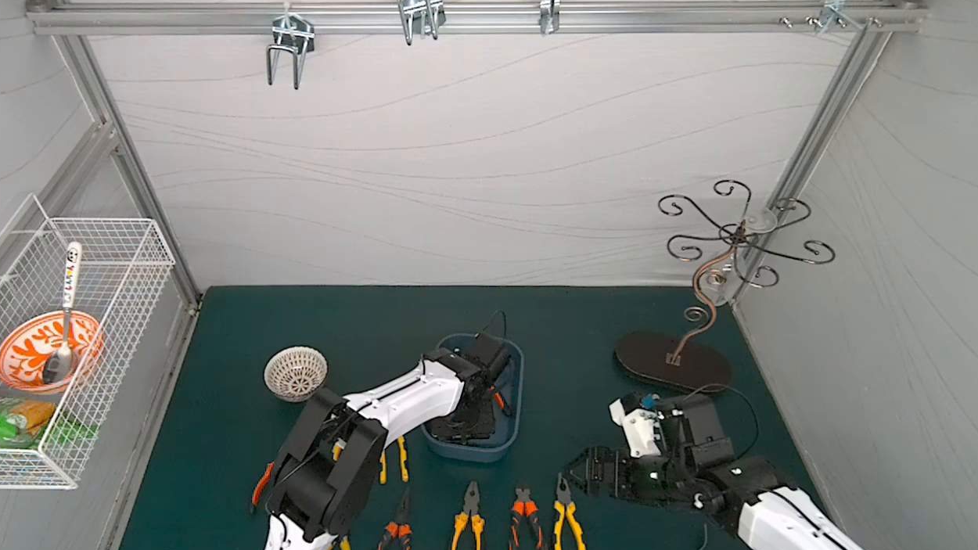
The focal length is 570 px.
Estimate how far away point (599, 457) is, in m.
0.749
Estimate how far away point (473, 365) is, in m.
0.767
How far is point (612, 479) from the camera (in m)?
0.735
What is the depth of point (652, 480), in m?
0.712
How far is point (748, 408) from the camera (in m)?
0.646
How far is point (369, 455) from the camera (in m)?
0.569
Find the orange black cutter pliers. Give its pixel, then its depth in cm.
(524, 508), 91.2 cm
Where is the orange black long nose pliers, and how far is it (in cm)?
(393, 530), 88.5 cm
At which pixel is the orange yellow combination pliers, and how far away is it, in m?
(471, 512), 0.909 m
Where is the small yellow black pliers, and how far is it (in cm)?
(564, 507), 91.4 cm
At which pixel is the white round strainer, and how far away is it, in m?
(296, 373), 1.082 m
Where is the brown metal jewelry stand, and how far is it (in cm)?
(649, 356), 111.0 cm
